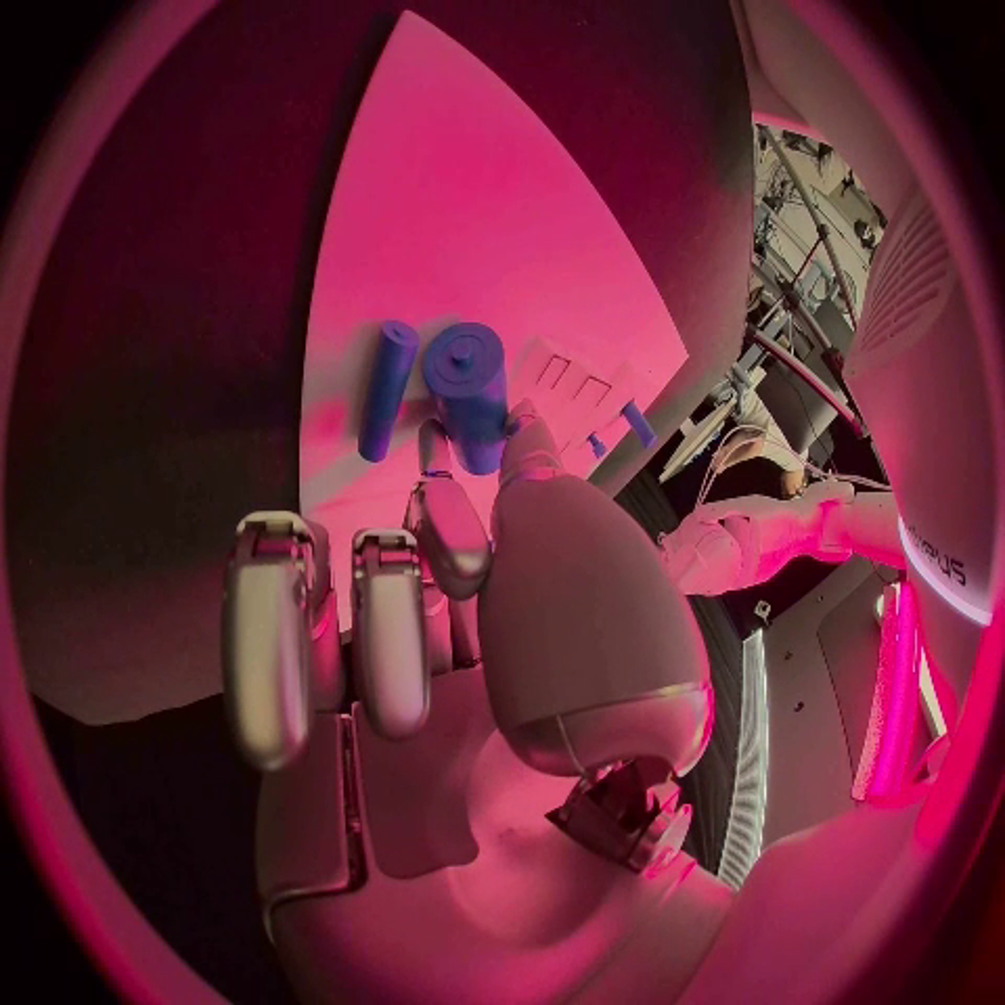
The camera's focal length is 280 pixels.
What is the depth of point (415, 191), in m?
0.064
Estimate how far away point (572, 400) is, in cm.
17.1
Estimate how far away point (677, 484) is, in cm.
187.8
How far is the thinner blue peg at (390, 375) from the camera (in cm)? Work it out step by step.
True size ≈ 4.9 cm
Opposite edges: (370, 462), (403, 323)
Size in pixels = √((403 - 370)² + (462 - 323)²) = 143 px
Depth = focal length · true size / size in pixels = 280 · 4.9 / 143 = 9.6 cm
